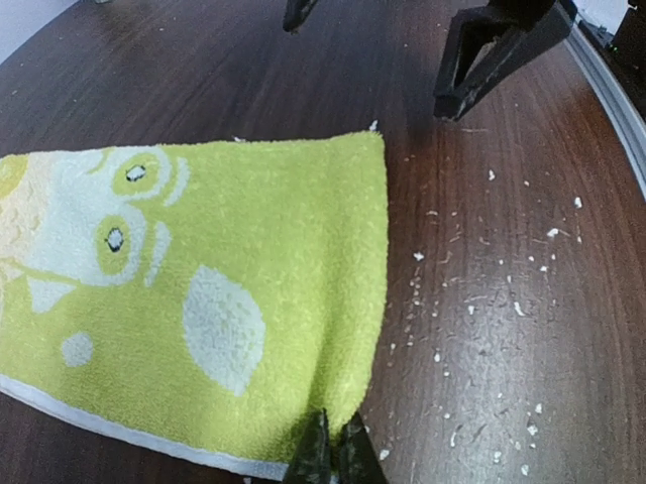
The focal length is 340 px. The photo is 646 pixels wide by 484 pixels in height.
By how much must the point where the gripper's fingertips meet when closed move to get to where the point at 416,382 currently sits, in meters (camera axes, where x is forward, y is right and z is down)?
(0.014, 0.028, -0.009)

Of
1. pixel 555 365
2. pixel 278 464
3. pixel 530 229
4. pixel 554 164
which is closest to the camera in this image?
pixel 278 464

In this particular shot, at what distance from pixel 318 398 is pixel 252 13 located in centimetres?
29.9

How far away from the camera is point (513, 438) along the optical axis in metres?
0.096

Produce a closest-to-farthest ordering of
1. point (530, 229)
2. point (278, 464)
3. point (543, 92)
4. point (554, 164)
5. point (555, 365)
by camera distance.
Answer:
point (278, 464)
point (555, 365)
point (530, 229)
point (554, 164)
point (543, 92)

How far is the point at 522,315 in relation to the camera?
0.388 ft

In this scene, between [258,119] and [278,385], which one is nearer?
[278,385]

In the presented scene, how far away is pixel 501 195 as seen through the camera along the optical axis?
0.146 meters

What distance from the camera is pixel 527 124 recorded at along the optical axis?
0.572ft

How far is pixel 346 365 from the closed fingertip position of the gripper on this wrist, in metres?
0.020

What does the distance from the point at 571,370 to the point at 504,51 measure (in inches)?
5.34

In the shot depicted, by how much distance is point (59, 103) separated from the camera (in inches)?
7.50

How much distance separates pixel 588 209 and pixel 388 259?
0.393 feet

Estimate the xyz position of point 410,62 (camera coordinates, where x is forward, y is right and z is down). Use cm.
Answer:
(20.0, 5.3, -12.8)

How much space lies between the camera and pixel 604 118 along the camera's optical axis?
0.619ft

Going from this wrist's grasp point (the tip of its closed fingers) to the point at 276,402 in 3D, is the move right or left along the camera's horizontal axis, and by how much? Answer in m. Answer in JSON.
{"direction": "left", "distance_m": 0.018}

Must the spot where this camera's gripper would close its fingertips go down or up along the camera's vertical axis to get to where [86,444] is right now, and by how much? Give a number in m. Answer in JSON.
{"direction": "down", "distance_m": 0.019}

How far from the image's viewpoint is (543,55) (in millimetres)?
227

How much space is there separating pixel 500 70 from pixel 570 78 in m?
0.173

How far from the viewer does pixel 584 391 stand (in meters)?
0.102

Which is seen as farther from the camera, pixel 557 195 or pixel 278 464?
pixel 557 195

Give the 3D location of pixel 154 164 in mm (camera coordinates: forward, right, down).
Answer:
(135, -80, -39)

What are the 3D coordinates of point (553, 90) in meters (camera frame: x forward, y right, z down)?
(0.199, 0.167, -0.122)

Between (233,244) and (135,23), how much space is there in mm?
313

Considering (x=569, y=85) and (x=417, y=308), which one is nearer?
(x=417, y=308)

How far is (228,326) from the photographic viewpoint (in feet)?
0.345
